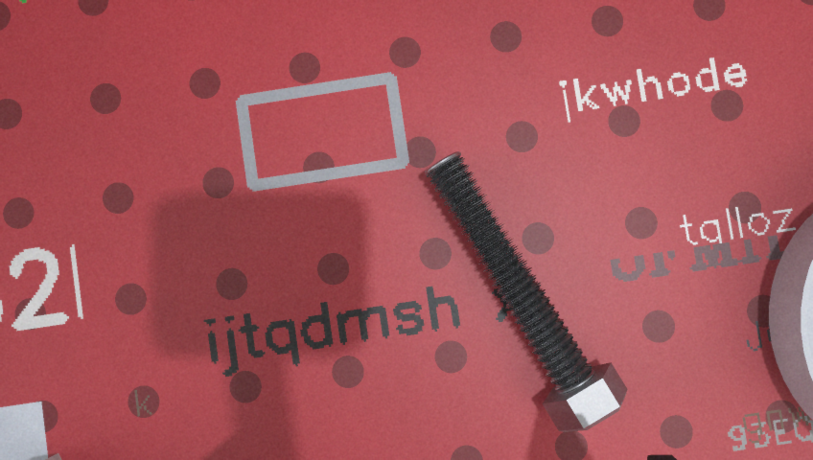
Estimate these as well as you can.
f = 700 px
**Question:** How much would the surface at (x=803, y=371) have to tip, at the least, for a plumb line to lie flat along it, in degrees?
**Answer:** 0

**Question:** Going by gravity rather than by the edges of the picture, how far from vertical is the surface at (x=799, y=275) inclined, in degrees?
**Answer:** 1

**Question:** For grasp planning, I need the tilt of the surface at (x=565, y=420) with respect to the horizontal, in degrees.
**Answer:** 60

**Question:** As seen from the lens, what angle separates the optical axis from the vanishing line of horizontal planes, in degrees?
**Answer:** 87

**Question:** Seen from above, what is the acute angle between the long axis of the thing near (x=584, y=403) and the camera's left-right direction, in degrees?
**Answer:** 59

